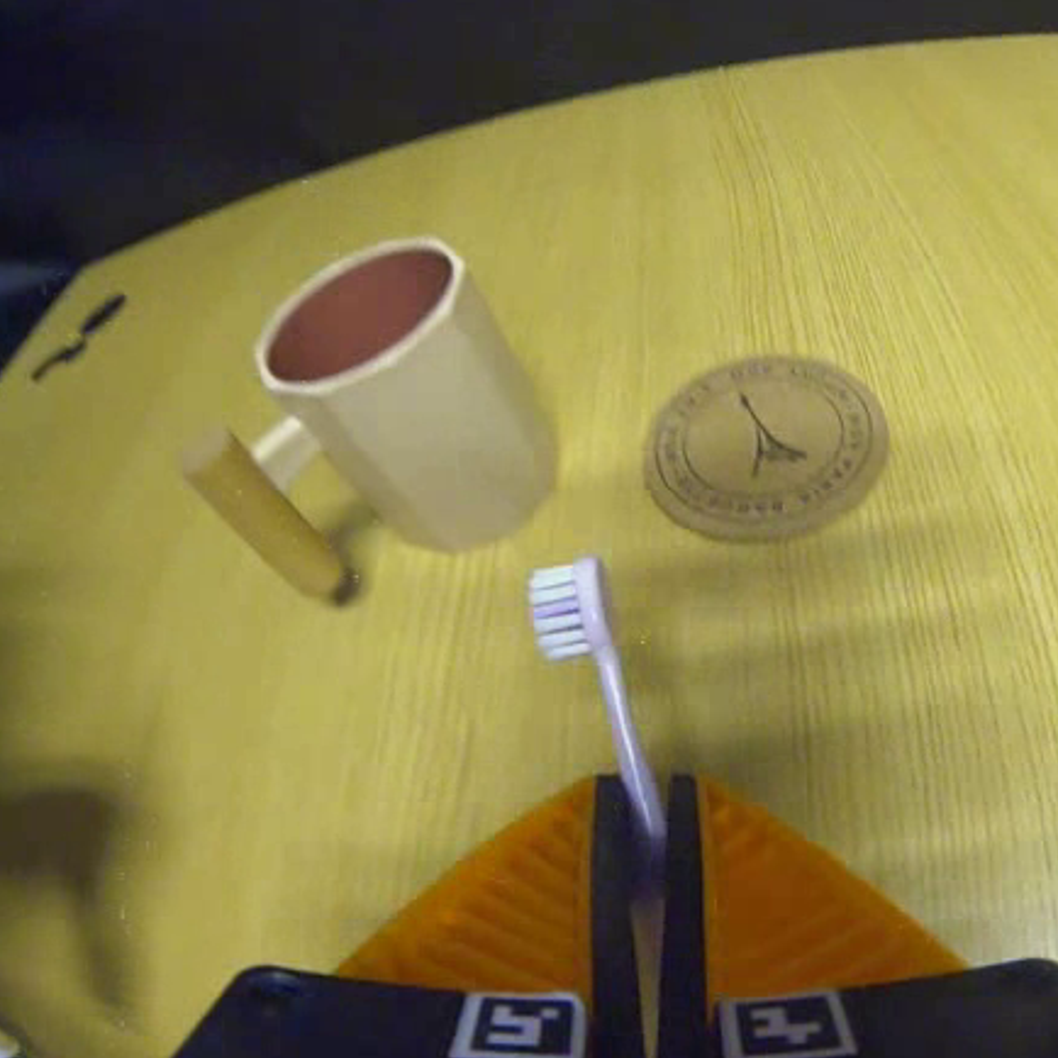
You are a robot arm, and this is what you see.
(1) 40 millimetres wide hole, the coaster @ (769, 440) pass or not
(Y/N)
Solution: N
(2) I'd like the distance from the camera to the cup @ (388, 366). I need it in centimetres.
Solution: approximately 21.2 centimetres
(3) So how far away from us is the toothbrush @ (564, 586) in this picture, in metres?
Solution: approximately 0.172 metres
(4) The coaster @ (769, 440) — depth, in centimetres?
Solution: approximately 28.2 centimetres
